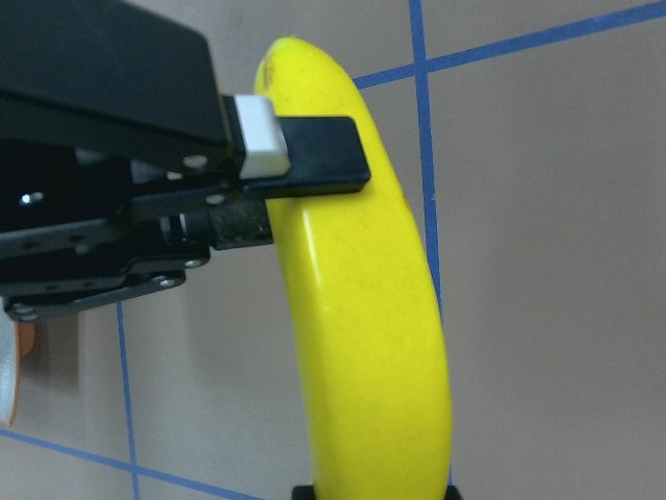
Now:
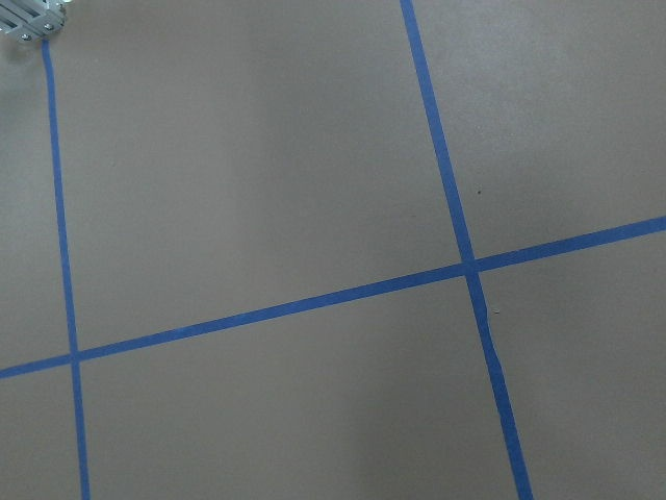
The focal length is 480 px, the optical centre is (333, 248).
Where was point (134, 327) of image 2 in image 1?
[518, 21]
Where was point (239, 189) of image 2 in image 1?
out of view
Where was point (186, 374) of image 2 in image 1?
[604, 80]
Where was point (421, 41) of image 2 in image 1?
out of view
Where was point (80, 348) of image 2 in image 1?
[428, 56]
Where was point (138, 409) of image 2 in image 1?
[518, 130]
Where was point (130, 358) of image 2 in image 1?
[508, 64]
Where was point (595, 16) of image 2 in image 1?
out of view
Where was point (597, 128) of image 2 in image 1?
out of view
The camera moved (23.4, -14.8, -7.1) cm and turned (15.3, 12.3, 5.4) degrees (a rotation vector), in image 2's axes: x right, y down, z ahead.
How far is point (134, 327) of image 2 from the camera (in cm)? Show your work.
In image 1: (518, 21)
Lens distortion: small
Without the rotation = (518, 21) rotated by (-15.3, -12.3, -5.4) degrees = (383, 161)
Disparity in x = 383 − 134 = 249 px
Pixels from centre = 383 − 333 = 50 px
Depth = (focal length × move right − pixels from centre × move ahead) ÷ disparity = (480 × 23.4 − 50 × (-7.1)) ÷ 249 = (11232 − (-355)) ÷ 249 = 11587 ÷ 249 = 46.5 cm
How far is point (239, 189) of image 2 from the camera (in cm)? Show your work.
In image 1: out of view, so can't triangulate
Depth by eye ≈ 45.0 cm
